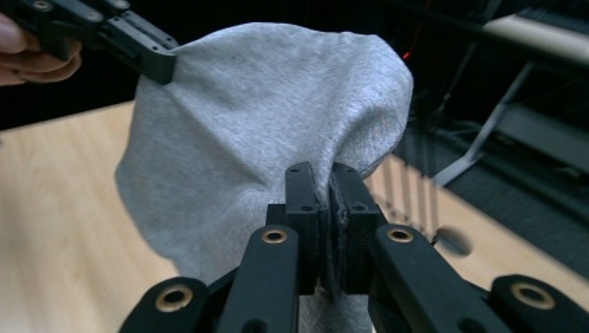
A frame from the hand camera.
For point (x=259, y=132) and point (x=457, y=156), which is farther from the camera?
point (x=457, y=156)

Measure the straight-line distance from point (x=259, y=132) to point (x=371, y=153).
7.1 cm

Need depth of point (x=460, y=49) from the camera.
169.5 cm

